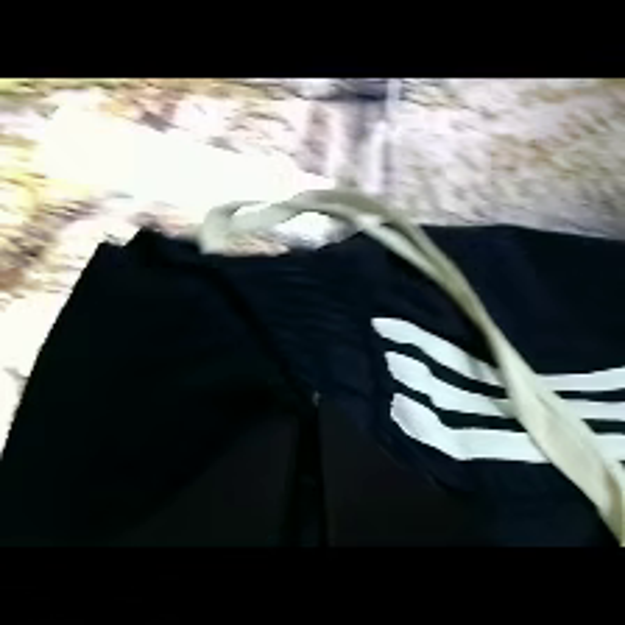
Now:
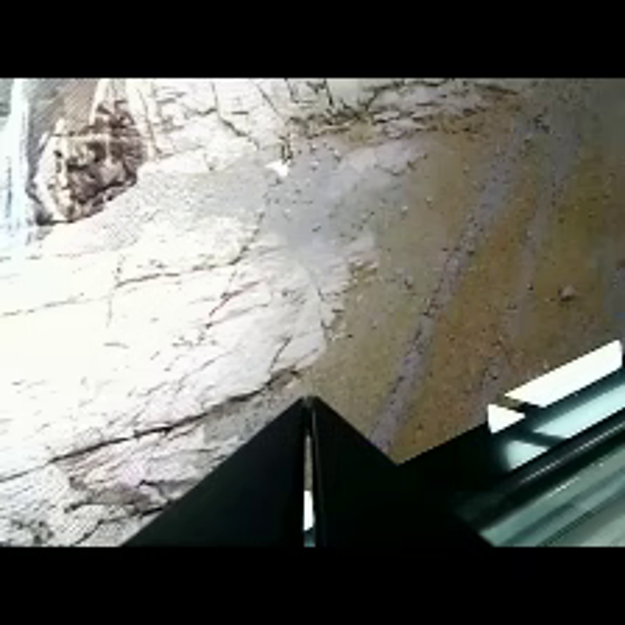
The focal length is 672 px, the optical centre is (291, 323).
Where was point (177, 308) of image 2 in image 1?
out of view
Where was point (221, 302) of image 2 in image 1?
out of view
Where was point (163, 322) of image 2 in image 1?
out of view
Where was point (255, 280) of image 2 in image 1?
out of view
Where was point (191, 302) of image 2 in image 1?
out of view
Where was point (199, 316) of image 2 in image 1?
out of view
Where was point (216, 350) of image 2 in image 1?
out of view
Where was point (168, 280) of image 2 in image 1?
out of view
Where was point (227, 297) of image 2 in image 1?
out of view
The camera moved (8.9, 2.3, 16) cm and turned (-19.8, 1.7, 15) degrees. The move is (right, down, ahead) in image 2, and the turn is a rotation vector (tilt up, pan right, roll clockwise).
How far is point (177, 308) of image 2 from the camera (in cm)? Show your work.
In image 1: out of view, so can't triangulate
Depth by eye ≈ 16.0 cm
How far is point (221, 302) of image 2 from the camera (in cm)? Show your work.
In image 1: out of view, so can't triangulate
Depth by eye ≈ 16.5 cm
